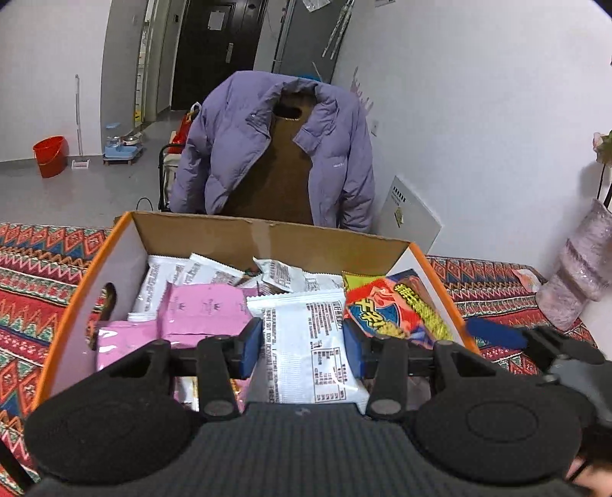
So how far away from us is pixel column 146, row 270 in this picture? Roughly is fine. 1 ft
Pixel column 375, row 99 and pixel column 233, row 364: which one is nearer to the camera? pixel column 233, row 364
Can you tell how far pixel column 67, row 155 is from the camera? Roughly is fine. 6 ft
Find the depth of pixel column 152, row 63. Roughly is fine. 8 ft
Pixel column 82, row 204 to pixel column 152, row 63, how far? Roughly is fine. 7 ft
is pixel column 82, row 204 further away than 3 ft from cam
Return a boolean. true
